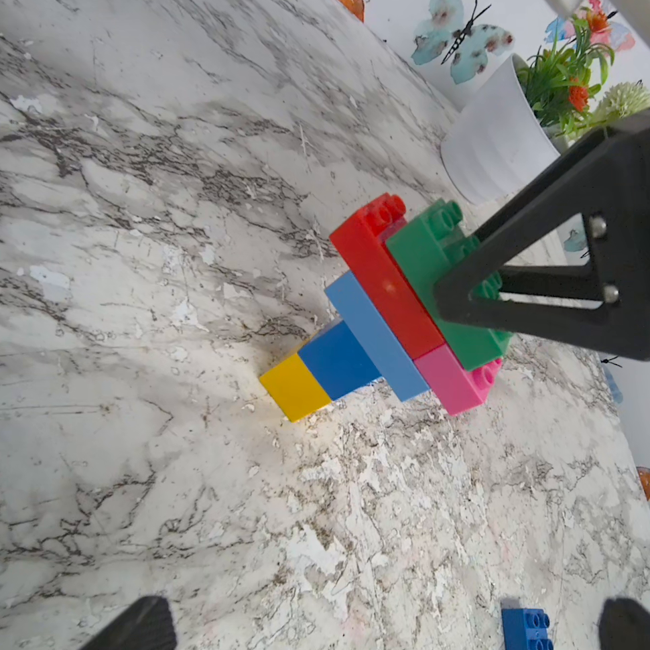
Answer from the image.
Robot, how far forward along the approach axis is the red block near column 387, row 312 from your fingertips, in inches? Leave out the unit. 4.4
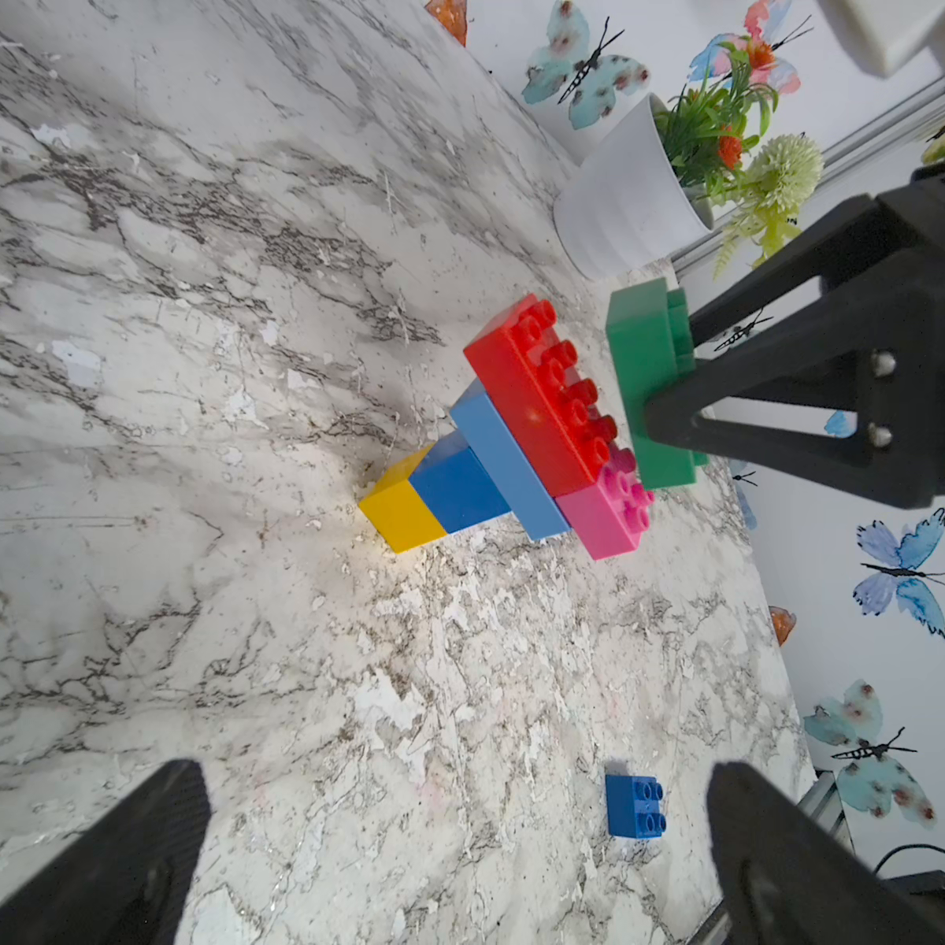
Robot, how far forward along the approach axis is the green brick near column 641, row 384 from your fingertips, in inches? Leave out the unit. 3.9
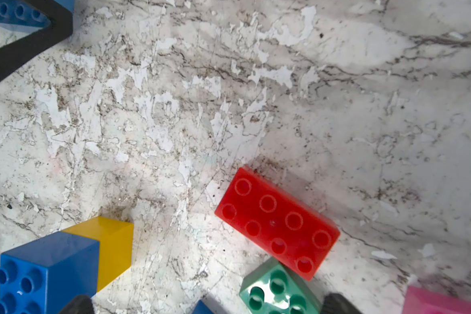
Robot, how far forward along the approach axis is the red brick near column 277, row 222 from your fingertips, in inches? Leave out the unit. 2.4
